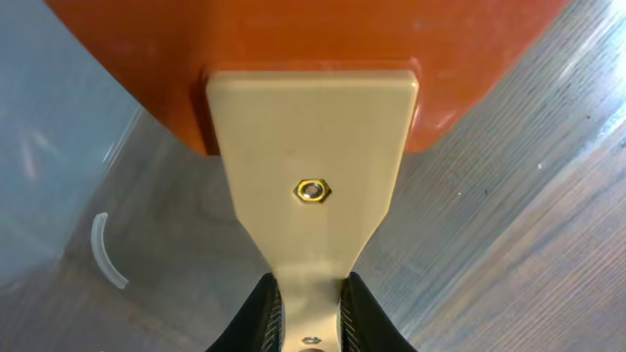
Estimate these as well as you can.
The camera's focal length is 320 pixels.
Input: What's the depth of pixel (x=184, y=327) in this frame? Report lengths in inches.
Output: About 6.4 in
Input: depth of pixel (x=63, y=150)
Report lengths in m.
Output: About 0.143 m
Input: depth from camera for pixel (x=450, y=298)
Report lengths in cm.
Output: About 15.0 cm
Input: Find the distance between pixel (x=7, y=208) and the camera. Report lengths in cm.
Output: About 15.1 cm
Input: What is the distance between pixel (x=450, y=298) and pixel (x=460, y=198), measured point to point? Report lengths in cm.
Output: About 5.0 cm
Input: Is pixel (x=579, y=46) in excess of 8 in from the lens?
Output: No
